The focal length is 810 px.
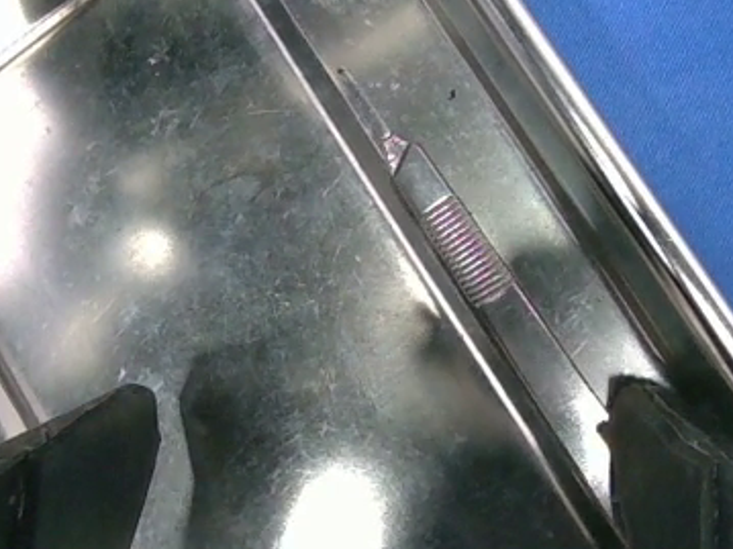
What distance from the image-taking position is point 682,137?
0.484ft

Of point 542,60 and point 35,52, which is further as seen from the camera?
point 35,52

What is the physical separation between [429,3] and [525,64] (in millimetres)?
23

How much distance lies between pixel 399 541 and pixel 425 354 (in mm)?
37

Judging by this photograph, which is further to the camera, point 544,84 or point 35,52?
point 35,52

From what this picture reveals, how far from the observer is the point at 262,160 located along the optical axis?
0.17 meters

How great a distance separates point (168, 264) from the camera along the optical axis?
0.17 meters

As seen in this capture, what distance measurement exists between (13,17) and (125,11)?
0.085 feet

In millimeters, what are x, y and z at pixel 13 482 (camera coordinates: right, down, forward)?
(-42, 25, 97)

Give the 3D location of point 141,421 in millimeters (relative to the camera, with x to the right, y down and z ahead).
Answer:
(-39, 25, 140)

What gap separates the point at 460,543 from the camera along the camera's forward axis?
153mm

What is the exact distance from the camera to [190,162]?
0.17 meters

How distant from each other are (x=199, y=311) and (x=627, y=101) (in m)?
0.09

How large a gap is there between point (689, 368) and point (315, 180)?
80 mm

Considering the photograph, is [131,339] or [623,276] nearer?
[623,276]

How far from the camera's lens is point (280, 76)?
0.17 meters

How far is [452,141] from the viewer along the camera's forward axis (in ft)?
0.51

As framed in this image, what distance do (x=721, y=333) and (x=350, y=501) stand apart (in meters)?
0.08

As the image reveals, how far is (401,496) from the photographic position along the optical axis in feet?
0.51

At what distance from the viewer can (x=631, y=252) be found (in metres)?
0.14

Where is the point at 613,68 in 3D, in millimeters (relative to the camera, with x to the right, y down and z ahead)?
(47, -39, 151)
